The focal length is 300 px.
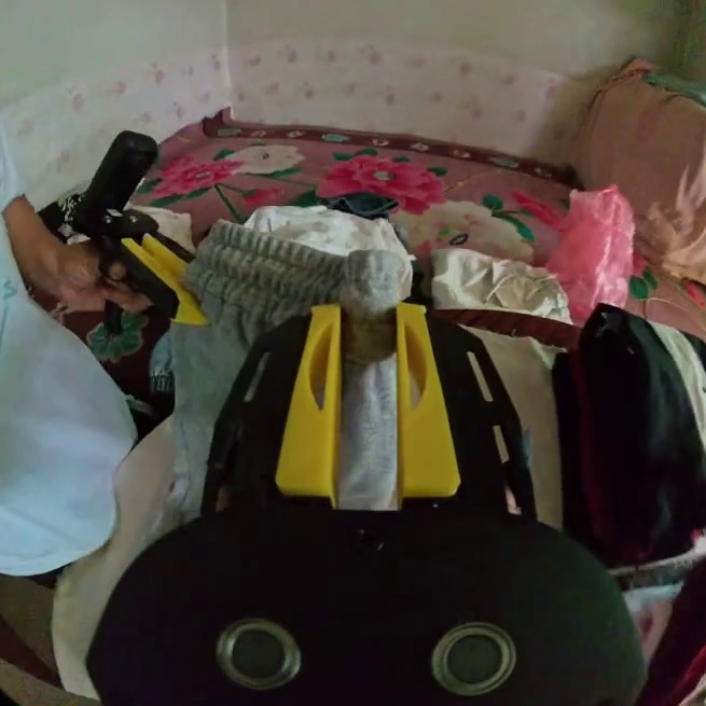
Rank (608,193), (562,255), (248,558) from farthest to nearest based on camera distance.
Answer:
1. (562,255)
2. (608,193)
3. (248,558)

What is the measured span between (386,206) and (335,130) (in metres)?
1.478

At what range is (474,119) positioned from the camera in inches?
61.22

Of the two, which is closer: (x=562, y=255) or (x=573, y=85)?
(x=562, y=255)

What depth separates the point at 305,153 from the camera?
1521 millimetres

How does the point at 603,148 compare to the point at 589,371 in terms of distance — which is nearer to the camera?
the point at 589,371

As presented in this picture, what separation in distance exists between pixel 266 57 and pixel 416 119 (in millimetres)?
1256

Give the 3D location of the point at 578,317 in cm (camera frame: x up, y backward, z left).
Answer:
(8.4, -73.5, -66.3)

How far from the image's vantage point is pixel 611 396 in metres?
0.391

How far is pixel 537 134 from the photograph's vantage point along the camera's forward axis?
148.3 centimetres

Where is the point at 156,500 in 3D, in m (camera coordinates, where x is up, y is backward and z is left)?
(-0.239, -0.391, 0.303)

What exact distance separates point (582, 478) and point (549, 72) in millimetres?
2293

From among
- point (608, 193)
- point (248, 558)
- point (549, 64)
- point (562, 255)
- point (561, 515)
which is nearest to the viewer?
point (248, 558)

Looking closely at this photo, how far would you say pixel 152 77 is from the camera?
1.125 m

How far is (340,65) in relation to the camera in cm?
147.2

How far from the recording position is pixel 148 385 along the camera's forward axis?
636 mm

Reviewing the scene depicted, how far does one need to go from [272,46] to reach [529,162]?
6.899 ft

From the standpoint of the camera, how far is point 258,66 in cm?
155.3

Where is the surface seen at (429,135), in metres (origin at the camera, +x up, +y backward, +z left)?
(1.530, -1.736, -0.543)

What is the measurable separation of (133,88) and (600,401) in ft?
8.198

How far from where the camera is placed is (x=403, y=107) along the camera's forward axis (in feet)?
5.335

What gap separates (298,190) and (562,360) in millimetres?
1216
